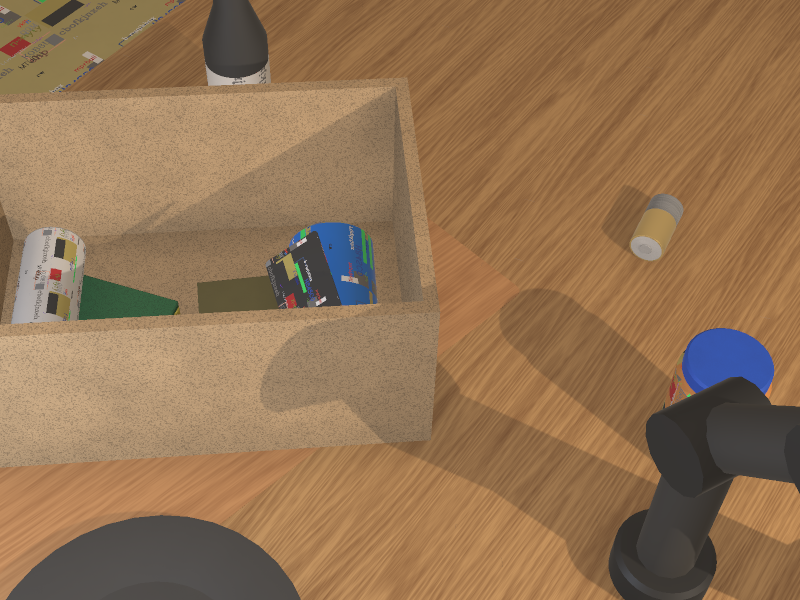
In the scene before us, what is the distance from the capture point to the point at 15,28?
2.308 meters

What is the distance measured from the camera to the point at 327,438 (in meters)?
0.979

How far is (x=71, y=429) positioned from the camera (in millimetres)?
936

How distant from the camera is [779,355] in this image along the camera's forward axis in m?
1.058

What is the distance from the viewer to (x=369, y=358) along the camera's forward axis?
2.949 feet

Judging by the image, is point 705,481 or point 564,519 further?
point 564,519

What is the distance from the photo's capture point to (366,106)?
3.392 feet

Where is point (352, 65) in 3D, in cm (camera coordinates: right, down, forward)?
(-5.2, -25.5, 129.9)

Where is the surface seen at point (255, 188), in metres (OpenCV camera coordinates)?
(-0.133, -0.103, 1.099)

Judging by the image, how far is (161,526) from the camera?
3.029 feet

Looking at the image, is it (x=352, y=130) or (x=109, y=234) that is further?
(x=109, y=234)

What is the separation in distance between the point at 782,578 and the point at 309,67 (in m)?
0.716

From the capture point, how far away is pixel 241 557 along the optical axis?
90.9 centimetres

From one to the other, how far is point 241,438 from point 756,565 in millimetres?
418

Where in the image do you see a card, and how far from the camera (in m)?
[303, 276], 0.956 m

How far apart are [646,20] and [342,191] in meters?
0.469

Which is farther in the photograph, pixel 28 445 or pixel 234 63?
pixel 234 63

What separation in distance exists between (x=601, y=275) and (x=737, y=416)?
40.3 cm
